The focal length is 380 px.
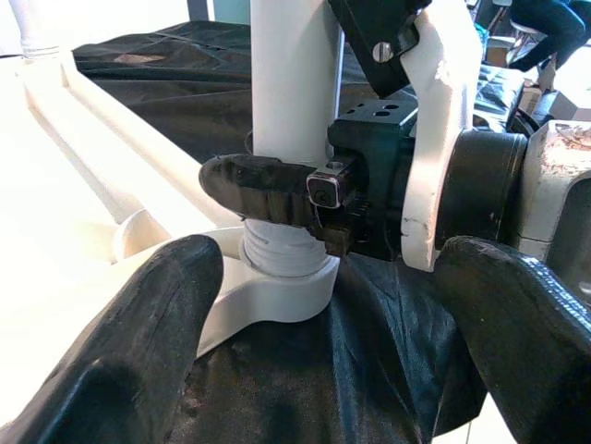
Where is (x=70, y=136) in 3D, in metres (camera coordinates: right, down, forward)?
(-0.198, -0.074, 0.316)

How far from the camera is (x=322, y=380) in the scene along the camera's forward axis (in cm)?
17.7

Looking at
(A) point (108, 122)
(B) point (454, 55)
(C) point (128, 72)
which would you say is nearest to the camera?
(B) point (454, 55)

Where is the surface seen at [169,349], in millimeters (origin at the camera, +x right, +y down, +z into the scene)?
(-24, 23, 69)

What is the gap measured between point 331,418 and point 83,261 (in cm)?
15.3

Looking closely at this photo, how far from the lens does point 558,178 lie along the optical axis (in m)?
0.10

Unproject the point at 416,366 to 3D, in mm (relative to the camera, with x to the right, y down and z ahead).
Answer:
(58, 73, 189)

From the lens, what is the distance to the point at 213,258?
0.09 metres

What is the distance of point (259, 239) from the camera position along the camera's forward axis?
18.2cm

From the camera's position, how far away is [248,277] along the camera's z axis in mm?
189

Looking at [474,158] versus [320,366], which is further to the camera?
[320,366]

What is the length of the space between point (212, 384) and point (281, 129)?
0.390 ft

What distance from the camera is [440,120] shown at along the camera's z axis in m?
0.11

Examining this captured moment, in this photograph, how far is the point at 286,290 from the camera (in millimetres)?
191

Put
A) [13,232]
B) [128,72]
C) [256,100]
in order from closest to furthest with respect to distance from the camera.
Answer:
[256,100]
[13,232]
[128,72]

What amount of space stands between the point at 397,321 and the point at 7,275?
20.7cm

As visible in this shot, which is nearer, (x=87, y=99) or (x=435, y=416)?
(x=435, y=416)

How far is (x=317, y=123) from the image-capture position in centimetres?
15.0

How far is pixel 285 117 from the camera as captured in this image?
148mm

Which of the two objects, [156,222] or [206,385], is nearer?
[206,385]

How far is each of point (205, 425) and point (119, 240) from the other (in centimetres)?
10.4

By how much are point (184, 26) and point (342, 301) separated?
28.18 inches

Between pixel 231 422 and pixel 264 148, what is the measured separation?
0.12m
